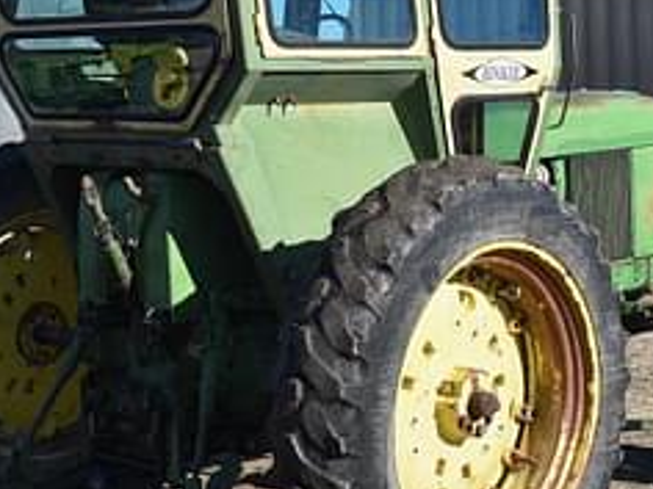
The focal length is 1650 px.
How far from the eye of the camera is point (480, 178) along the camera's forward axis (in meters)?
4.96

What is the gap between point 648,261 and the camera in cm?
723

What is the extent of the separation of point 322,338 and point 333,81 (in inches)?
41.3

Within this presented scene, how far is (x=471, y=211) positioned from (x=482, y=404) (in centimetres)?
66

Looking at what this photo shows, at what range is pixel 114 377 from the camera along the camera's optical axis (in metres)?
5.82

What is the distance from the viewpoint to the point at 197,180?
5432 millimetres

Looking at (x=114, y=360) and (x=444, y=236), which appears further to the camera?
(x=114, y=360)

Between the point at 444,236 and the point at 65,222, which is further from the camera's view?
the point at 65,222

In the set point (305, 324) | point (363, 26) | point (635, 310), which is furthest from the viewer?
point (635, 310)

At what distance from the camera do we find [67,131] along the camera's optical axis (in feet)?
18.6

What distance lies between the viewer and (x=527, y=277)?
525 centimetres

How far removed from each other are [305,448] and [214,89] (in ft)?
3.94

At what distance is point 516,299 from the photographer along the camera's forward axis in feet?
17.6

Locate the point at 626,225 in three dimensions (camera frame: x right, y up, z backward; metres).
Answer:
(1.27, 0.08, -7.03)

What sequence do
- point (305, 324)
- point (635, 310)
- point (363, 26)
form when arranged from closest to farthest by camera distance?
point (305, 324)
point (363, 26)
point (635, 310)

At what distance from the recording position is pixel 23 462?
5909mm

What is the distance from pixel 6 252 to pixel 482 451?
2.15 metres

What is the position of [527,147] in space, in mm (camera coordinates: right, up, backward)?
(729, 353, -6014)

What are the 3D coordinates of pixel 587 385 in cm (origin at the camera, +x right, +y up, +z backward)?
(84, -46, -537)

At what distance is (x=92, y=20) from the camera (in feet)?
18.0

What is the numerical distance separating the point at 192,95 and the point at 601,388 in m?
1.61

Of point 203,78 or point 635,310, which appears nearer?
point 203,78

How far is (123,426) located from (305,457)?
1.31 m
